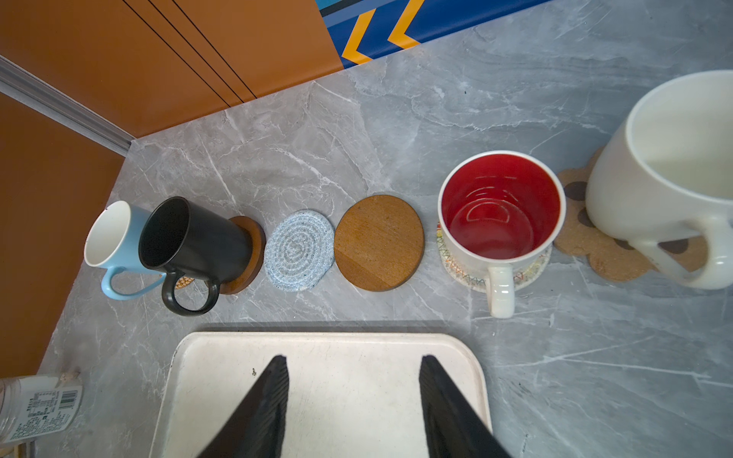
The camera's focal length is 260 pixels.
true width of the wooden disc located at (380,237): 11 cm.
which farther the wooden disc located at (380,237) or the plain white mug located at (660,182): The wooden disc.
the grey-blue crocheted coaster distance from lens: 34 cm.
